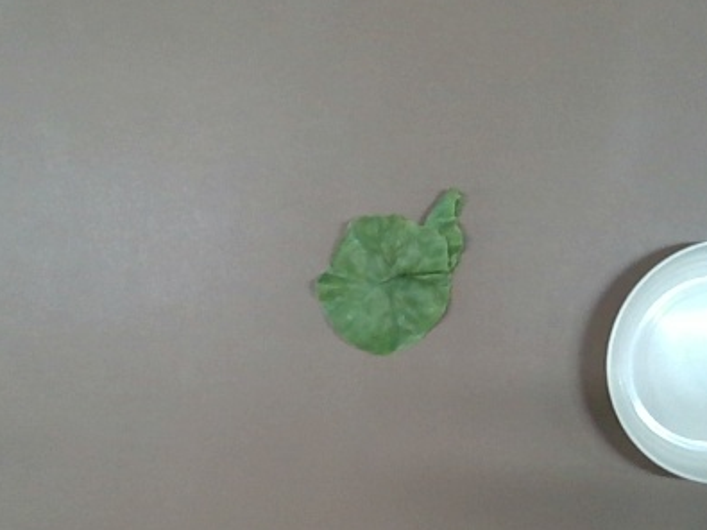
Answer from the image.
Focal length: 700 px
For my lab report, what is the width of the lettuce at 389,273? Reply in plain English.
Approximately 12.2 cm.
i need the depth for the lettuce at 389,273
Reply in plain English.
56.8 cm or so.
